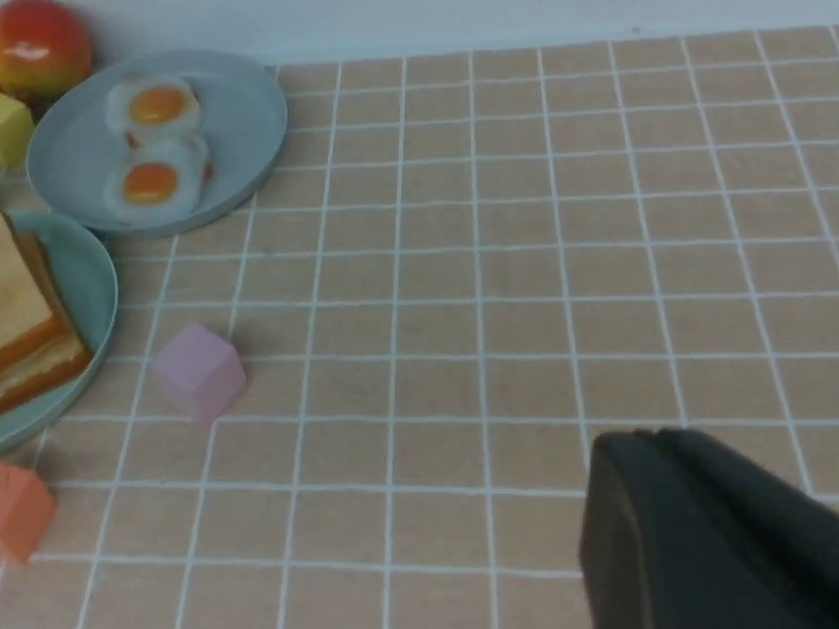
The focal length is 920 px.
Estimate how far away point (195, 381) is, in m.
0.479
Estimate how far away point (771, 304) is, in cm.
49.0
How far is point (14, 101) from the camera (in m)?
0.666
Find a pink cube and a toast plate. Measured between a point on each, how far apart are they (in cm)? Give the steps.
Pink cube: at (198, 365), depth ≈ 48.5 cm
Toast plate: at (85, 275), depth ≈ 58.3 cm
Gap in the image plane ≈ 9.3 cm
Depth gap = 58.3 - 48.5 = 9.8 cm
Straight-line distance = √(gap in the image plane² + depth gap²) = √(9.3² + 9.8²) = 13.5 cm
